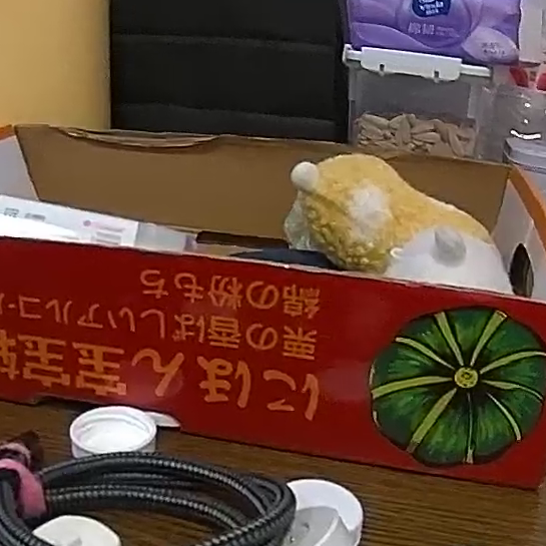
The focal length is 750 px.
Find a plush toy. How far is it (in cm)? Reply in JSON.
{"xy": [357, 210], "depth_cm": 32.3}
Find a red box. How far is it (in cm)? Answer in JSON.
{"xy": [335, 364], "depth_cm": 23.7}
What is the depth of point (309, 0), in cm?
52.5
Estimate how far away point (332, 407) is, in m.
0.24
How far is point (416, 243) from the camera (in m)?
0.28
